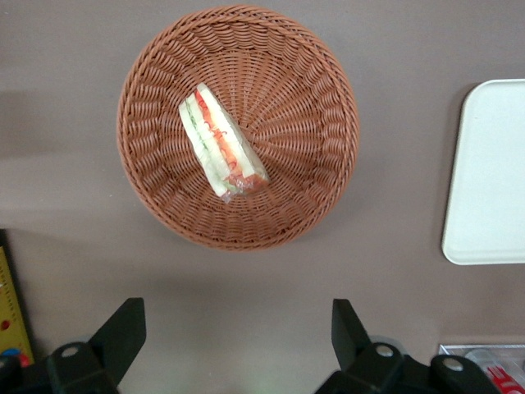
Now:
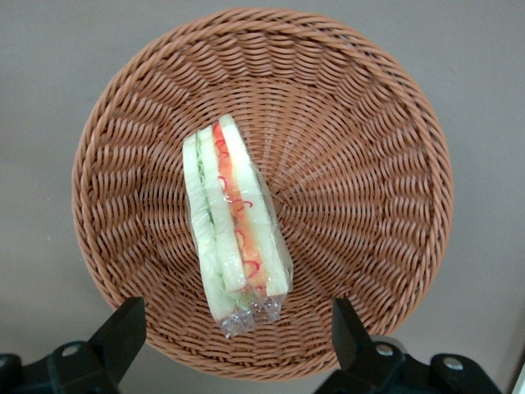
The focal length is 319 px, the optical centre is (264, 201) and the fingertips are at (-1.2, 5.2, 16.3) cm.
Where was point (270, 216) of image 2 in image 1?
[237, 136]
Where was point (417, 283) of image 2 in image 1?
[347, 162]
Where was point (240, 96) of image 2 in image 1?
[207, 68]
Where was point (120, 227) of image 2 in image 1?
[154, 174]
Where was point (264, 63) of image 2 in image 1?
[216, 42]
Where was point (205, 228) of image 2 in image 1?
[203, 153]
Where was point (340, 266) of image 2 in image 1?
[302, 166]
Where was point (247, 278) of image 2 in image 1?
[231, 171]
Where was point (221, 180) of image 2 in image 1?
[206, 123]
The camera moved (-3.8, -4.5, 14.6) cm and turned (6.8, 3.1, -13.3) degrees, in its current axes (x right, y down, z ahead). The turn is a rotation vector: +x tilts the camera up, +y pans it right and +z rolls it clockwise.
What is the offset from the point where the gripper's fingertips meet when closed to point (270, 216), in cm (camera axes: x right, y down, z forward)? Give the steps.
Match in image 1: (237, 136)
Lens distortion: small
Corrected for the turn = (237, 136) rotated by (-6.8, -3.1, 13.3) degrees = (231, 168)
Shift in y = 168 − 216 = -48 px
Pixels from centre = 168 − 201 = -33 px
Depth = (focal length × move down − pixels from centre × move ahead) / shift = (319 × (-4.5) − (-33) × 14.6) / (-48) = (-1435.5 − (-481.8)) / (-48) = -953.7 / (-48) = 19.9 cm
Right of the camera = (x − centre x) × depth / focal length = (270 − 264) × 19.9 / 319 = 0.4 cm
Down from the camera = (y − centre y) × depth / focal length = (216 − 201) × 19.9 / 319 = 0.9 cm
Offset = (right, down, depth) − fingertips = (0.4, 0.9, 19.9) − (-1.2, 5.2, 16.3) = (1.6, -4.3, 3.6) cm
Would closing now pinch that exact spot? no
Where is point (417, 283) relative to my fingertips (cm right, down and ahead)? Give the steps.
Match in image 1: (347, 162)
Lens distortion: small
Corrected for the turn = (347, 162) rotated by (-6.8, -3.1, 13.3) degrees = (331, 218)
Shift in x = 331 − 417 = -86 px
Pixels from centre = 331 − 264 = 67 px
Depth = (focal length × move right − pixels from centre × move ahead) / shift = (319 × (-3.8) − 67 × 14.6) / (-86) = (-1212.2 − 978.2) / (-86) = -2190.4 / (-86) = 25.5 cm
Right of the camera = (x − centre x) × depth / focal length = (417 − 264) × 25.5 / 319 = 12.2 cm
Down from the camera = (y − centre y) × depth / focal length = (283 − 201) × 25.5 / 319 = 6.6 cm
Offset = (right, down, depth) − fingertips = (12.2, 6.6, 25.5) − (-1.2, 5.2, 16.3) = (13.4, 1.4, 9.2) cm
Would closing now pinch that exact spot? no
